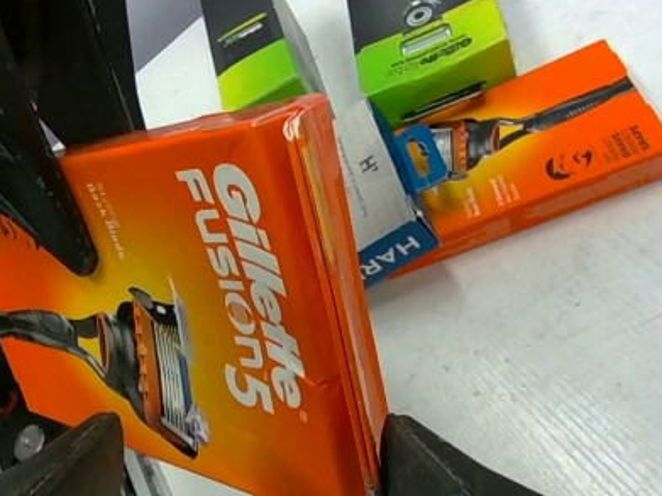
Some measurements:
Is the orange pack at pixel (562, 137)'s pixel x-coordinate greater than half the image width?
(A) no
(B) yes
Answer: B
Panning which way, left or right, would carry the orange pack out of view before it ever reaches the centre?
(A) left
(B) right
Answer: A
